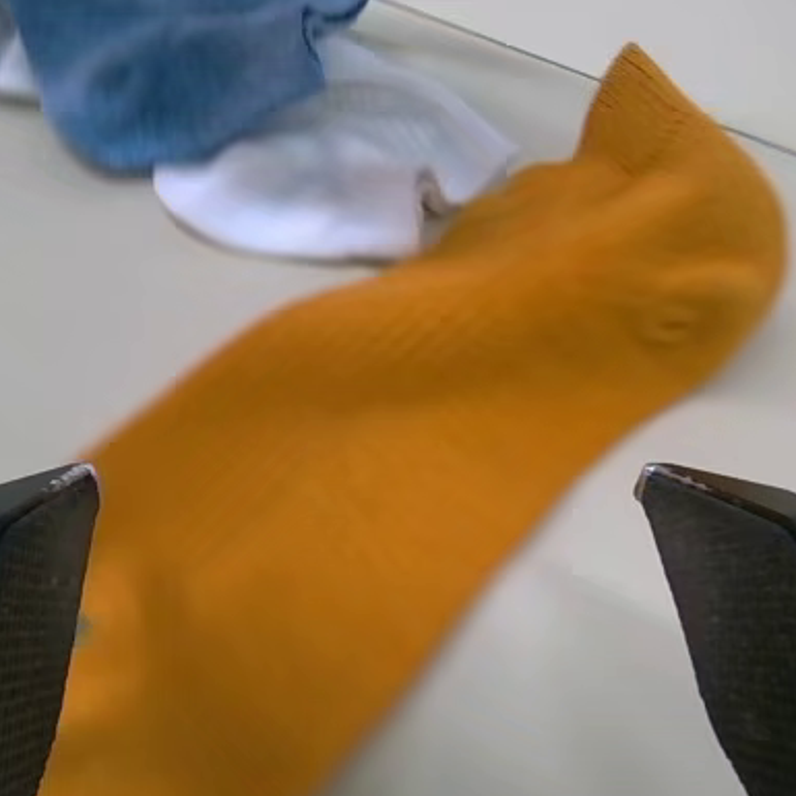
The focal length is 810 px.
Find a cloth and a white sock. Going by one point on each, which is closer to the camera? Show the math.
Cloth: at (315, 503), depth ≈ 16.8 cm
White sock: at (333, 182), depth ≈ 21.8 cm
Comparison: 16.8 < 21.8
Answer: cloth
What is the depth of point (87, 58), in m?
0.234
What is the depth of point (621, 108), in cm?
17.8
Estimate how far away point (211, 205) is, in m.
0.219
